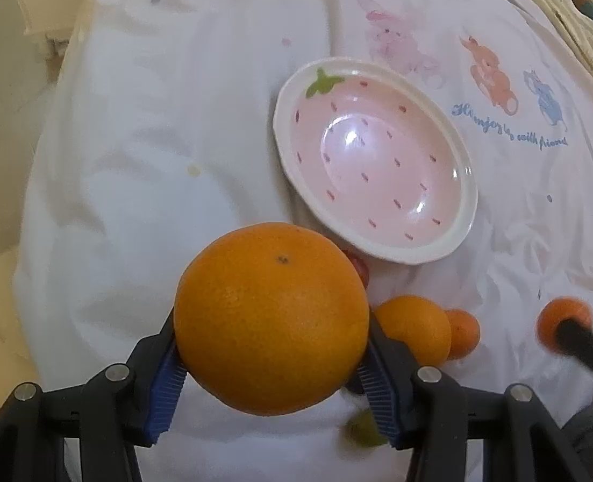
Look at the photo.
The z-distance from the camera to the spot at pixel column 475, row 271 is 0.276 m.
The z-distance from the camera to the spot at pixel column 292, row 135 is 0.248 m.
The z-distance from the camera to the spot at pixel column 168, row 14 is 0.225 m.
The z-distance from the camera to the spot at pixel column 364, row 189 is 0.271 m.
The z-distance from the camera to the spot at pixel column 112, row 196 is 0.184 m.
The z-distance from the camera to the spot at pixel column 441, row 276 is 0.266 m.
